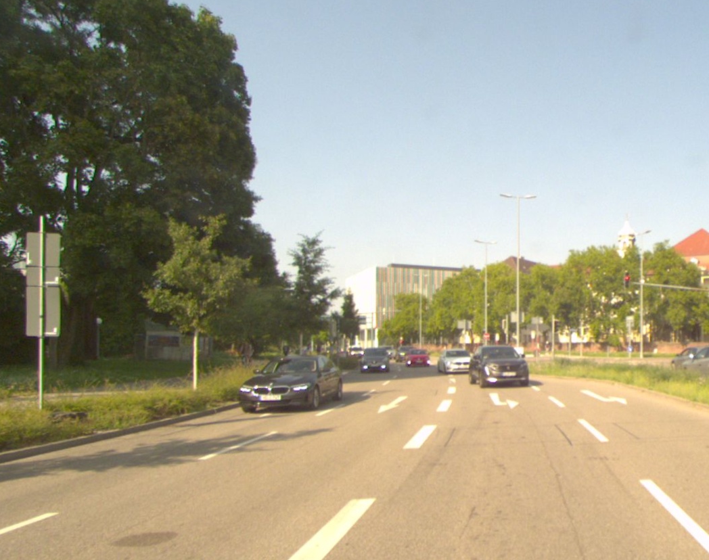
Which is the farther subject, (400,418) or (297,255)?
(297,255)

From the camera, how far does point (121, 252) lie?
86.0 ft

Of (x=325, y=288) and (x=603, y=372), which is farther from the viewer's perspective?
(x=325, y=288)

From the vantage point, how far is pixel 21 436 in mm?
11964

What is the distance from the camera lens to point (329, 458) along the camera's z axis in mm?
9846

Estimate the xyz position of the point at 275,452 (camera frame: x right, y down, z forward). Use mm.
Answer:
(-1210, 2912, 10910)

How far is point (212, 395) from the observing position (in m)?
19.9

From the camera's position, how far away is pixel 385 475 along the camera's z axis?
27.2ft

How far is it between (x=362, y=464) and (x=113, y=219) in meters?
19.2

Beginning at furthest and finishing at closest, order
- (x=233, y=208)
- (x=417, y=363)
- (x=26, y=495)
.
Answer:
1. (x=417, y=363)
2. (x=233, y=208)
3. (x=26, y=495)

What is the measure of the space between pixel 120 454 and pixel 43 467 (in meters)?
1.22

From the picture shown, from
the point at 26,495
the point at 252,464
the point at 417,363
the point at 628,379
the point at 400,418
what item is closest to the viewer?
the point at 26,495

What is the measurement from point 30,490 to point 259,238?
25.3 meters

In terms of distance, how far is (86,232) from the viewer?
25.9 meters

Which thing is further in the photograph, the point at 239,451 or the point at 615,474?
the point at 239,451

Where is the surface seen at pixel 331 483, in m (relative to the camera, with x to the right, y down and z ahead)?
(-0.25, 2.61, 8.14)

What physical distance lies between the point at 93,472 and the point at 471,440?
565 centimetres

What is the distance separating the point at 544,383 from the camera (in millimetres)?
23919

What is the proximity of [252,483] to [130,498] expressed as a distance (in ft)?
4.33

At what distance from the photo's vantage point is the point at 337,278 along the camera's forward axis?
31465mm

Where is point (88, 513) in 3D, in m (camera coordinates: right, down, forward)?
(-2.71, 2.56, 7.58)

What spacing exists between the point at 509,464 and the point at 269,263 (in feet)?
85.7

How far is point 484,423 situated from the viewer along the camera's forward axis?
13.1 metres
